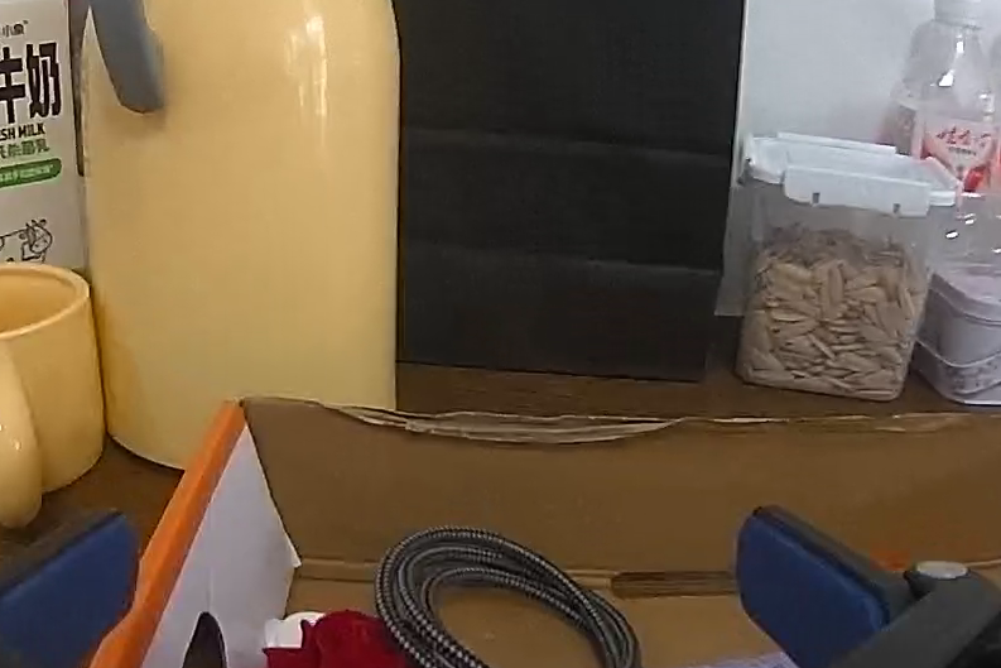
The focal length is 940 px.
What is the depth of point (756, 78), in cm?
57.2
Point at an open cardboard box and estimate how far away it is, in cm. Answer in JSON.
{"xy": [662, 438], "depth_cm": 30.9}
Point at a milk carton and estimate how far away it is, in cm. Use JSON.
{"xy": [5, 97], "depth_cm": 44.3}
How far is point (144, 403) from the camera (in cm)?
38.9
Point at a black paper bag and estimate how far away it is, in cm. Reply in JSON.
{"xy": [561, 47], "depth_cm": 47.2}
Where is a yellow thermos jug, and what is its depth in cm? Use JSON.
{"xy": [245, 148], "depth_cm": 35.3}
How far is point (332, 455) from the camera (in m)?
0.31
